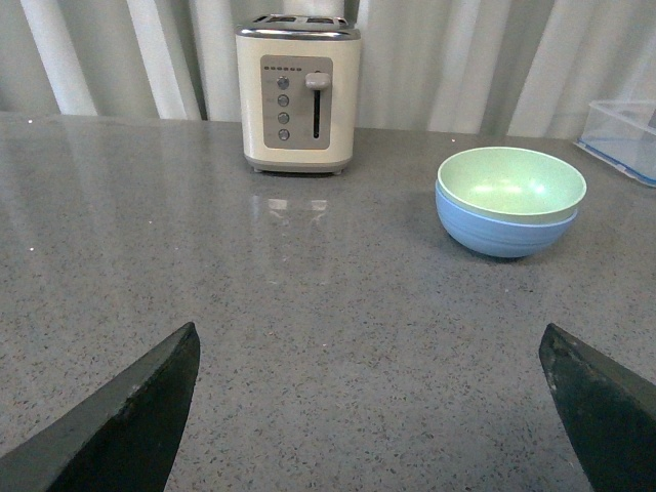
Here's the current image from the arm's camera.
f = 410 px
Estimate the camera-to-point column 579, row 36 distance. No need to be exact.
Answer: Approximately 67 centimetres
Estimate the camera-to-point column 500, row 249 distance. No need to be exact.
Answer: Approximately 37 centimetres
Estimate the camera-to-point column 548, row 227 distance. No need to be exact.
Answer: Approximately 35 centimetres
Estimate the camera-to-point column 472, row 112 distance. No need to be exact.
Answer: Approximately 75 centimetres
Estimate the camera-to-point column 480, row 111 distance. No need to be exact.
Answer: Approximately 75 centimetres
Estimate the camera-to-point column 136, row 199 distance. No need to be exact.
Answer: Approximately 50 centimetres
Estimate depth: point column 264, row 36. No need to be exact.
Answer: Approximately 46 centimetres
